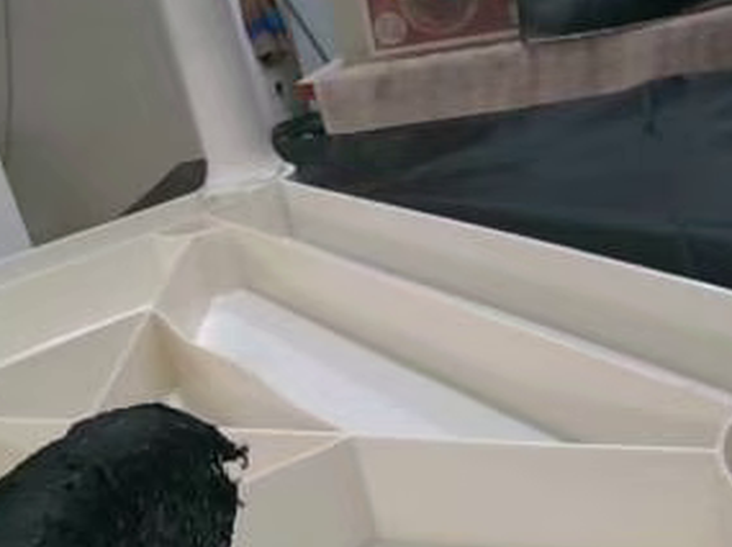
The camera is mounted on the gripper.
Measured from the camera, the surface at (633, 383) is 28.0 centimetres away.
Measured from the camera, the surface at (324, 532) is 27.0 centimetres away.
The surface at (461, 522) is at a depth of 26.2 centimetres.
